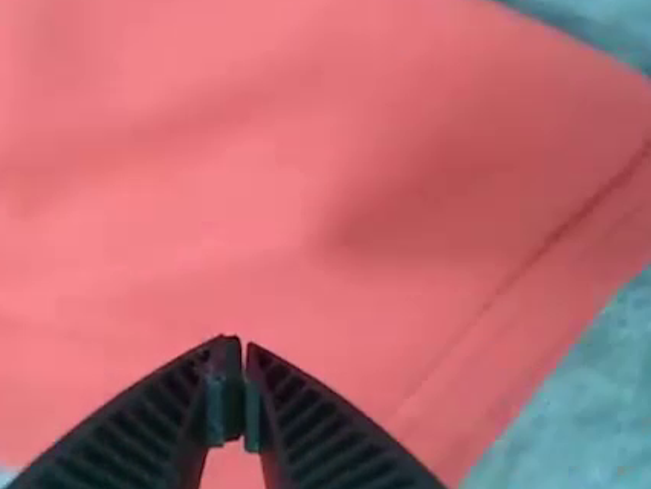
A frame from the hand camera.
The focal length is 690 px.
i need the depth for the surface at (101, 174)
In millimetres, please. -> 151
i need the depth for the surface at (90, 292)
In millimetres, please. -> 164
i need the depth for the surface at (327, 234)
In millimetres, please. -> 156
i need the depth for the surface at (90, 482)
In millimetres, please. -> 90
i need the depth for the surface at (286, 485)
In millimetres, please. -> 94
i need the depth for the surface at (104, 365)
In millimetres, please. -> 174
